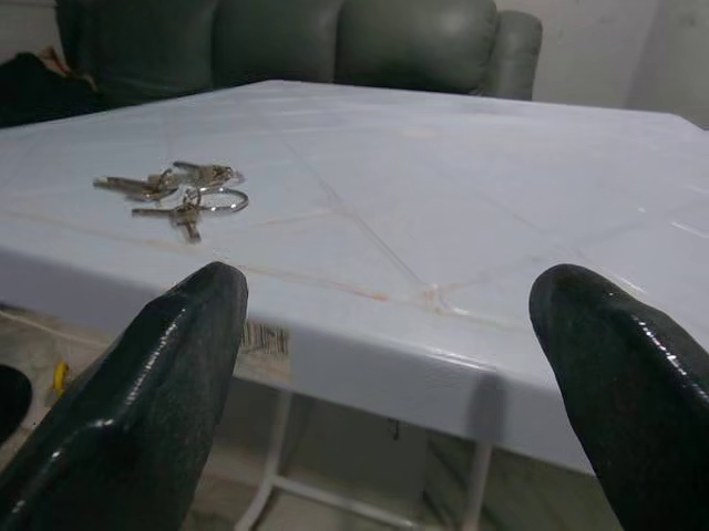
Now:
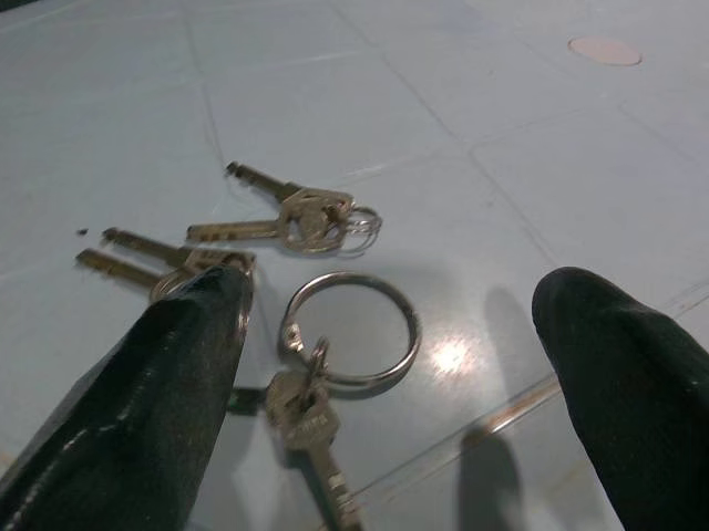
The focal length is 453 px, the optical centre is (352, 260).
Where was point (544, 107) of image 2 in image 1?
[350, 150]
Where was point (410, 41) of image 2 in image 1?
[292, 131]
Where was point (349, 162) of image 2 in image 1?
[234, 162]
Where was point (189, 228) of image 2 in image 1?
[149, 176]
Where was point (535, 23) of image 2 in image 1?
[372, 126]
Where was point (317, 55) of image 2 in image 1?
[235, 135]
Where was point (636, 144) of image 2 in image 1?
[389, 160]
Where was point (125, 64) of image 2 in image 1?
[129, 137]
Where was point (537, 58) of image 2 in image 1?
[362, 137]
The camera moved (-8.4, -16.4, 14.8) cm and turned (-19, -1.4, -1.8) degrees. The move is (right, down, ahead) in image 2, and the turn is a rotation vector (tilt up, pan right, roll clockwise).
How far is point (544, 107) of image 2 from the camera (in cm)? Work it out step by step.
In image 1: (350, 150)
Lens distortion: small
Without the rotation = (350, 150) rotated by (19, 1.4, 1.8) degrees = (368, -30)
Disparity in x = 368 - 544 = -176 px
Pixels from centre = 368 - 352 = 16 px
Depth = (focal length * move right - pixels from centre * move ahead) / disparity = (453 * (-8.4) - 16 * 14.8) / (-176) = (-3805.2 - 236.8) / (-176) = -4042 / (-176) = 23.0 cm
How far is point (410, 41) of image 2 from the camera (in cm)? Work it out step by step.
In image 1: (292, 131)
Lens distortion: small
Without the rotation = (292, 131) rotated by (19, 1.4, 1.8) degrees = (301, -57)
Disparity in x = 301 - 410 = -109 px
Pixels from centre = 301 - 352 = -51 px
Depth = (focal length * move right - pixels from centre * move ahead) / disparity = (453 * (-8.4) - (-51) * 14.8) / (-109) = (-3805.2 - (-754.8)) / (-109) = -3050.4 / (-109) = 28.0 cm
